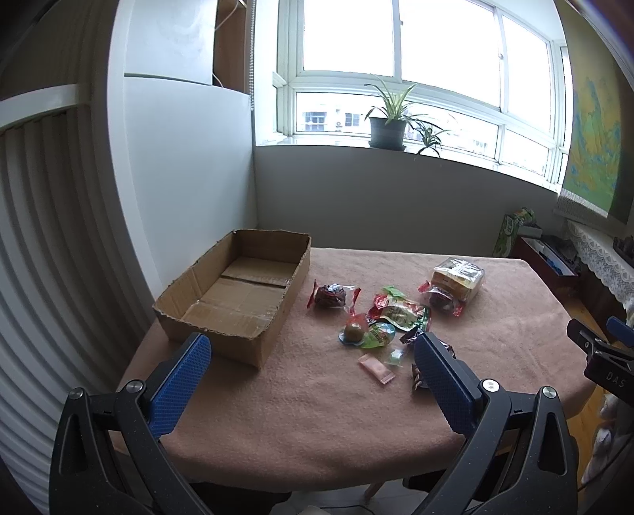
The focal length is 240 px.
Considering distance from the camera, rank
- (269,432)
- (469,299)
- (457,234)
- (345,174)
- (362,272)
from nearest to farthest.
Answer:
1. (269,432)
2. (469,299)
3. (362,272)
4. (345,174)
5. (457,234)

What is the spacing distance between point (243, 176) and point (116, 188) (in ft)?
1.797

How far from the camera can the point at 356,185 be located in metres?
0.853

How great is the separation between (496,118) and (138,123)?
2.041 metres

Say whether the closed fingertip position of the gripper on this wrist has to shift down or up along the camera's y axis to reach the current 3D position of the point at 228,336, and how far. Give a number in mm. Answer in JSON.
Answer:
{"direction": "down", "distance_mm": 43}

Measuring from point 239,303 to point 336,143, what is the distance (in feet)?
2.392

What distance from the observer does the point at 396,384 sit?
0.250 meters

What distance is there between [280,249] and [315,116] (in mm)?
1319

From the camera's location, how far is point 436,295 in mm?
353

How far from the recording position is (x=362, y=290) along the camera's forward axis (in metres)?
0.406

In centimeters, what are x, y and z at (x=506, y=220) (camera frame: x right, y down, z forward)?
(87.3, -18.8, 82.9)

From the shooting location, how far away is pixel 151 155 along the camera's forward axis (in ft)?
0.978

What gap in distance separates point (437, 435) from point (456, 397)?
20.1 cm

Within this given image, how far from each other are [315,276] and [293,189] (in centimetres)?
53.4

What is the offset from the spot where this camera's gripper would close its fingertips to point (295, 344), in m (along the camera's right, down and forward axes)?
(-0.023, 0.071, 0.174)

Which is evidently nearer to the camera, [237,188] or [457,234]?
[237,188]

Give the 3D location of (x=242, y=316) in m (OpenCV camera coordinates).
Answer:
(-0.102, 0.078, 0.337)

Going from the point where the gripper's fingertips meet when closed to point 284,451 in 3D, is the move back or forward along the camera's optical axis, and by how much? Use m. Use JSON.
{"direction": "forward", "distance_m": 0.052}

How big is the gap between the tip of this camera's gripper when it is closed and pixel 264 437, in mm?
161

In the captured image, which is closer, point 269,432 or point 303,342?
point 269,432

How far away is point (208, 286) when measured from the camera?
0.395 m

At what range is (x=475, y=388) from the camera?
6.1cm

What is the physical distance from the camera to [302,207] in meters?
0.909

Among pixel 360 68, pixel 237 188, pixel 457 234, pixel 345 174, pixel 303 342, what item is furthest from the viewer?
pixel 360 68

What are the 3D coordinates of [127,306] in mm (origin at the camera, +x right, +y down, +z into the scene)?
(-344, 82, 353)

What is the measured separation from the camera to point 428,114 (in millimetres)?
1293

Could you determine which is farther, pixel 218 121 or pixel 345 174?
pixel 345 174
